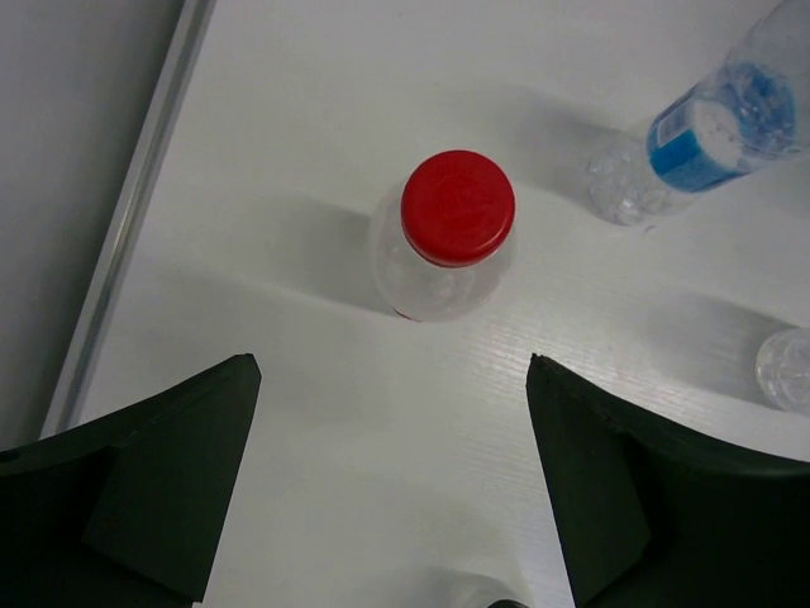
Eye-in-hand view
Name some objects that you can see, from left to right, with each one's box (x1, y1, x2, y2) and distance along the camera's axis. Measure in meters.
- clear plastic water bottle: [370, 151, 515, 322], 0.134 m
- clear plastic water bottle: [587, 0, 810, 225], 0.216 m

